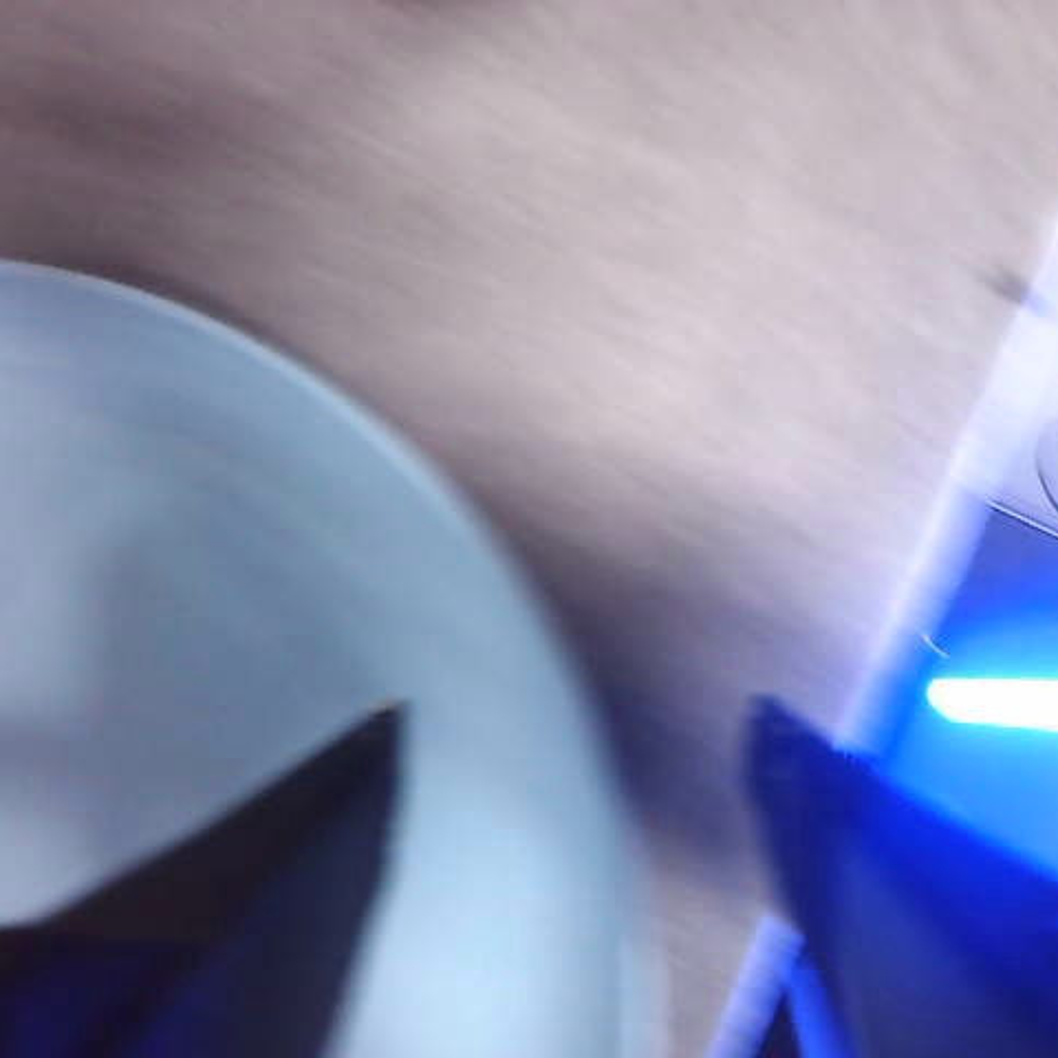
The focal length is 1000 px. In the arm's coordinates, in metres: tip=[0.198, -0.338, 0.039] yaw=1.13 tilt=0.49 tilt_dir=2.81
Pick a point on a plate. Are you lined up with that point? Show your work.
Plate: pixel (124, 640)
Going straight down, the gripper lands at: (589, 720)
Gap right in the picture ≈ -0.077 m
Gap up in the picture ≈ 0.013 m
Picture right, in the arm's axes = (cos(yaw), sin(yaw)) = (cos(1.13), sin(1.13)) = (0.427, 0.904)
Picture up, in the arm's axes = (-sin(yaw), cos(yaw)) = (-0.904, 0.427)
Move = gap right × picture right + gap up × picture up = -0.077 × (0.427, 0.904) + 0.013 × (-0.904, 0.427) = (-0.045, -0.064) m
New position = tip + move = (0.198, -0.338) + (-0.045, -0.064) = (0.153, -0.402) m
Length of the move = √((-0.045)² + (-0.064)²) = 0.078 m
Lined up (within 0.02 m)? 0.078 ≥ 0.02, so no
